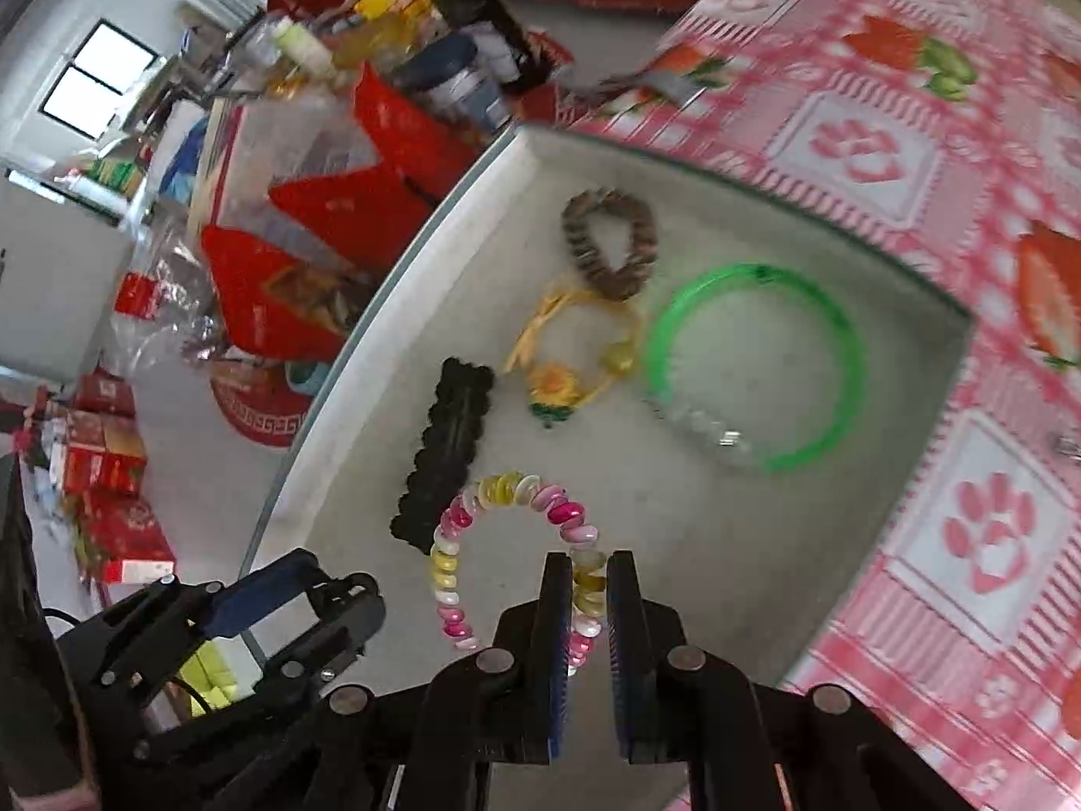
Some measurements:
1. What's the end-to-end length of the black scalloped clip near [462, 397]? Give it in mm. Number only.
77
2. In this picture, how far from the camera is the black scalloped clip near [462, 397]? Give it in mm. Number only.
185
